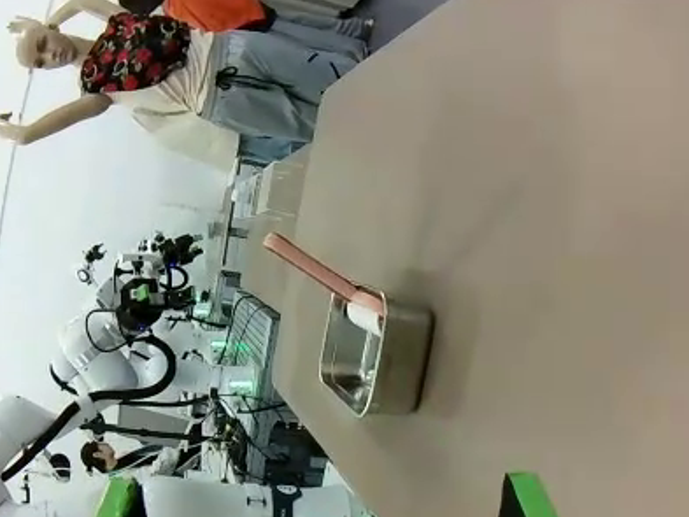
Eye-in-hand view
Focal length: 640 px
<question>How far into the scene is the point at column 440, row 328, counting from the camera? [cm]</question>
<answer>60 cm</answer>
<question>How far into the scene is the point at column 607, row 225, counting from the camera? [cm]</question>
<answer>40 cm</answer>
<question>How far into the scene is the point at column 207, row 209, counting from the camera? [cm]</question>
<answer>502 cm</answer>
